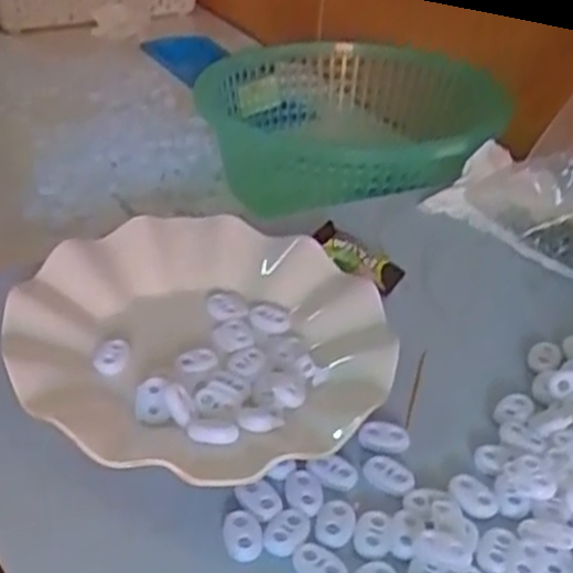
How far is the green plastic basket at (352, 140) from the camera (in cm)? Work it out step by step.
Endpoints: (217, 140), (504, 88)
True span ≈ 22.4 cm
Span in pixels = √((504 - 217)² + (140 - 88)²) = 292 px
Focal length ≈ 820 px
Distance = focal length · true span / span in pixels = 820 · 22.4 / 292 = 62.9 cm
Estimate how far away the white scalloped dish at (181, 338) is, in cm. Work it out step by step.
Endpoints: (1, 350), (398, 350)
True span ≈ 18.8 cm
Span in pixels = 398 - 1 = 397 px
Distance = focal length · true span / span in pixels = 820 · 18.8 / 397 = 38.8 cm
